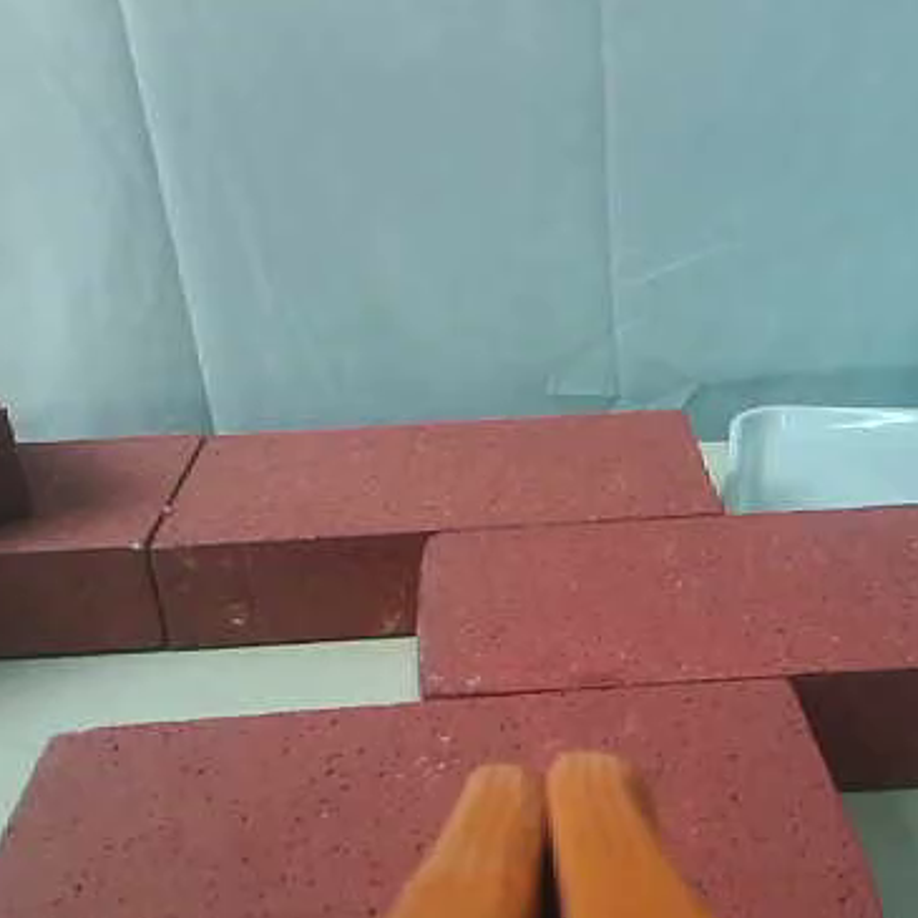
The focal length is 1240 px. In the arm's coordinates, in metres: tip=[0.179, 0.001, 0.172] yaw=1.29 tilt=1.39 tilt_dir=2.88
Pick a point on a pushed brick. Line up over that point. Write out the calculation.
Pushed brick: pixel (184, 863)
Where the gripper would land: below the picture
Error right in the picture: about -0.108 m
Error up in the picture: about 0.156 m
Picture right, in the arm's axes = (cos(yaw), sin(yaw)) = (cos(1.29), sin(1.29)) = (0.277, 0.961)
Picture up, in the arm's axes = (-sin(yaw), cos(yaw)) = (-0.961, 0.277)
Move = error right * picture right + error up * picture up = -0.108 * (0.277, 0.961) + 0.156 * (-0.961, 0.277) = (-0.180, -0.061) m
New position = tip + move = (0.179, 0.001) + (-0.180, -0.061) = (-0.001, -0.060) m
Length of the move = sqrt((-0.180)^2 + (-0.061)^2) = 0.190 m
Lined up before moving (within 0.02 m)? 0.190 >= 0.02, so no
